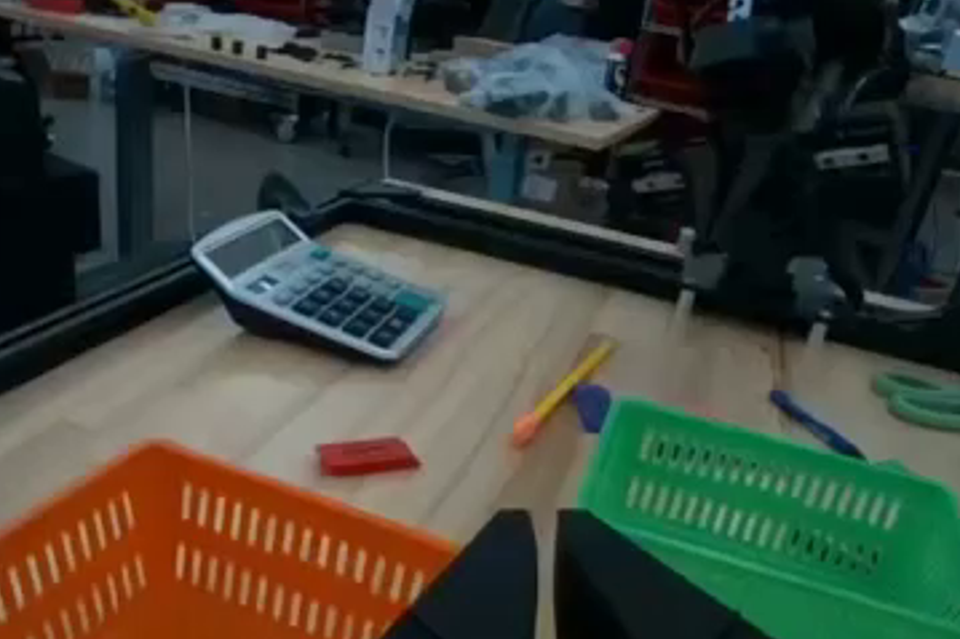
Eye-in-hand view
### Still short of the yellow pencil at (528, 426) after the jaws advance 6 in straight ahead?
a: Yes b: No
a

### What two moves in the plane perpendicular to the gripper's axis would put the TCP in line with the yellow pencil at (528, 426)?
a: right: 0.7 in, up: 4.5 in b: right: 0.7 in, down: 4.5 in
b

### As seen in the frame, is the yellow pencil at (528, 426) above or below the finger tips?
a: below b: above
b

